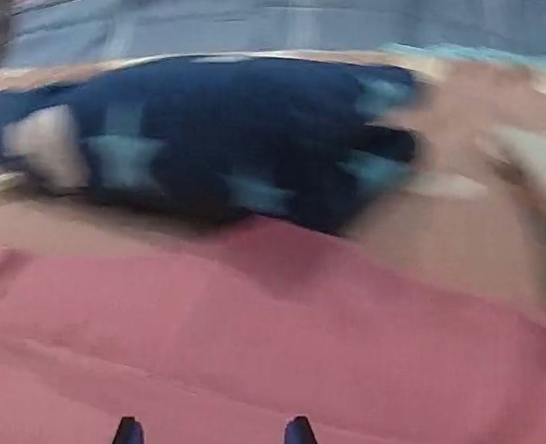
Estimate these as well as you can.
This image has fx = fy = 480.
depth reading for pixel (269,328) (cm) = 22.4
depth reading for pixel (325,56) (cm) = 62.6
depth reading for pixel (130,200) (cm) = 30.1
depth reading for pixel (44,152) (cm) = 31.5
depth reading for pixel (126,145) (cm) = 27.4
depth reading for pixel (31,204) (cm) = 34.5
